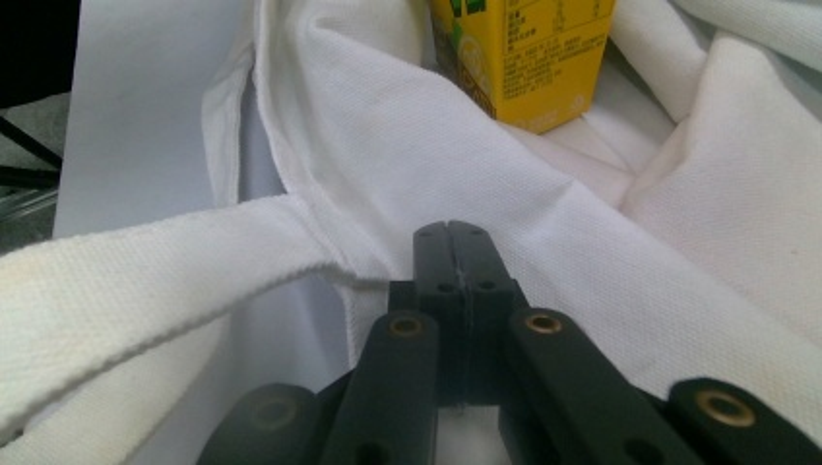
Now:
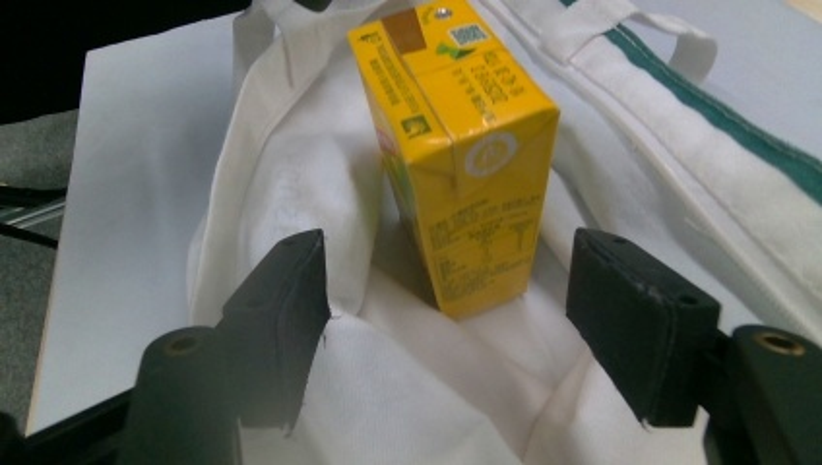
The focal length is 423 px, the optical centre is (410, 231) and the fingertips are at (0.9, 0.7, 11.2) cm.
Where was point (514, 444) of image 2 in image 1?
[609, 203]
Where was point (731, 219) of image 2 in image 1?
out of view
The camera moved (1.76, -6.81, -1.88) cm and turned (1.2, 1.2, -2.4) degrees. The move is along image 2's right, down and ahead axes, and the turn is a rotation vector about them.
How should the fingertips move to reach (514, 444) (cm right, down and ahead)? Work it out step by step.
Match in image 1: (609, 203)
Lens distortion: small
Corrected for the turn = (609, 203) rotated by (-1.2, -1.2, 2.4) degrees = (599, 220)
Shift in y = 220 − 444 = -224 px
Pixels from centre = 220 − 231 = -11 px
Depth = (focal length × move down − pixels from centre × move ahead) / shift = (423 × (-6.81) − (-11) × (-1.88)) / (-224) = (-2880.63 − 20.68) / (-224) = -2901.31 / (-224) = 13.0 cm
Right of the camera = (x − centre x) × depth / focal length = (514 − 410) × 13.0 / 423 = 3.2 cm
Down from the camera = (y − centre y) × depth / focal length = (444 − 231) × 13.0 / 423 = 6.5 cm
Offset = (right, down, depth) − fingertips = (3.2, 6.5, 13.0) − (0.9, 0.7, 11.2) = (2.3, 5.8, 1.8) cm
Between the fingers? no
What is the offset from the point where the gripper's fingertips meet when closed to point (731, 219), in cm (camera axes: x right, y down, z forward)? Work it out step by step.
Match in image 1: out of view, so can't triangulate
Depth by eye ≈ 12.7 cm
Right of the camera ≈ 9.8 cm
Down from the camera ≈ -0.4 cm
Offset = (right, down, depth) − fingertips = (9.8, -0.4, 12.7) − (0.9, 0.7, 11.2) = (8.9, -1.1, 1.5) cm
Between the fingers? no
